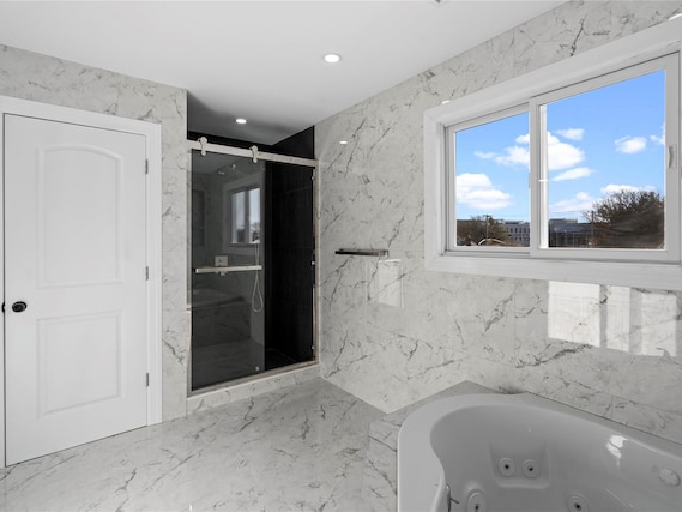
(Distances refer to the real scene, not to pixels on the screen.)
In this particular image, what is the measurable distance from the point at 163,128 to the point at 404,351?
93.0 inches

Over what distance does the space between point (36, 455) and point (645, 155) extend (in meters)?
3.63

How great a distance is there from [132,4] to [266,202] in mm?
1710

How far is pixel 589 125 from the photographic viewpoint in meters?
1.73

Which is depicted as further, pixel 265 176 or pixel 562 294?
pixel 265 176

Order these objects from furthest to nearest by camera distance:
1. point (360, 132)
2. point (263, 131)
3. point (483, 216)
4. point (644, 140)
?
point (263, 131)
point (360, 132)
point (483, 216)
point (644, 140)

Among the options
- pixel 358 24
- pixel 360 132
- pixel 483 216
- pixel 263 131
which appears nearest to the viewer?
pixel 358 24

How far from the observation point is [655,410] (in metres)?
1.44

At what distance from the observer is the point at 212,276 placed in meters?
2.91

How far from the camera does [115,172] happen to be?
247cm

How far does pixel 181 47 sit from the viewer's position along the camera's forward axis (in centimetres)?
213

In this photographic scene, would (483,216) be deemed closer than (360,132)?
Yes

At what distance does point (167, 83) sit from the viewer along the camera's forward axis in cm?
262

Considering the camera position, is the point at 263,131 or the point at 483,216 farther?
the point at 263,131

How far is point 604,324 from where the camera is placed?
1.58 metres

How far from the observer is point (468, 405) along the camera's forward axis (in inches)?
66.8

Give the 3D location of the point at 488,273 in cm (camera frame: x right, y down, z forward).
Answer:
(84, 10, 203)

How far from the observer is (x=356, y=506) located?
1768mm

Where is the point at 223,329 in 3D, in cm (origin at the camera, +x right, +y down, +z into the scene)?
(-96, 60, 299)

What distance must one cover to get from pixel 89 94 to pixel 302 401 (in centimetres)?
266

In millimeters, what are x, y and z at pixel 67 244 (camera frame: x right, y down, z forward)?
(-1714, -76, 2322)

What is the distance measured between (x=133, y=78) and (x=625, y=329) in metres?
3.22

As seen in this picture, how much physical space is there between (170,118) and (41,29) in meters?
0.80
